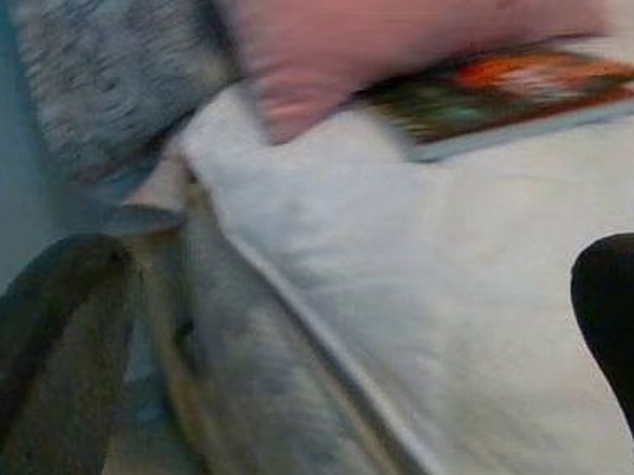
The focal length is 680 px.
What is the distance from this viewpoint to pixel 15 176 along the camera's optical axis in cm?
83.3

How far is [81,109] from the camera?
61.5 cm

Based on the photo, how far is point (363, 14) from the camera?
543mm

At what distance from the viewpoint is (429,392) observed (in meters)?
0.356

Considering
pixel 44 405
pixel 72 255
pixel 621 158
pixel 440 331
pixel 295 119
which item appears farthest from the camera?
pixel 295 119

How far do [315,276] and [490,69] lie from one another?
0.860 feet

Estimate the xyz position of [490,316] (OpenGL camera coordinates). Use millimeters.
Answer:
(91, -42, -360)

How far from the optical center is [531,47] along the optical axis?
612mm

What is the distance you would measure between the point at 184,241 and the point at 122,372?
55.5 centimetres

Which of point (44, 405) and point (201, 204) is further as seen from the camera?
point (201, 204)

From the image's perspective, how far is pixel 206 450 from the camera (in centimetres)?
81.5

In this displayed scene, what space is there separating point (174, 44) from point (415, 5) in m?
0.219

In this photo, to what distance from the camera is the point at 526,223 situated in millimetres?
408

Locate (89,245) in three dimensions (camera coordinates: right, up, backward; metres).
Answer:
(-0.031, -0.001, -0.093)

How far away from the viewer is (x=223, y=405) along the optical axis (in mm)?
690

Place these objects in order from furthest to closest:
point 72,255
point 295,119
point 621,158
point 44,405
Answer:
1. point 295,119
2. point 621,158
3. point 72,255
4. point 44,405

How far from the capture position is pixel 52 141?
0.631 metres

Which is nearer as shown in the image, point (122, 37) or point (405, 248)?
point (405, 248)

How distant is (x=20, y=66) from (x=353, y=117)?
45.2 cm

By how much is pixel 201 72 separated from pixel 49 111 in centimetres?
14.4

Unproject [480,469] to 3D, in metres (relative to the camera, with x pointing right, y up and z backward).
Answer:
(0.076, -0.107, -0.322)

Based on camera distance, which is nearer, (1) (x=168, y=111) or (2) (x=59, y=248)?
(2) (x=59, y=248)

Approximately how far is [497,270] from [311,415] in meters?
0.161
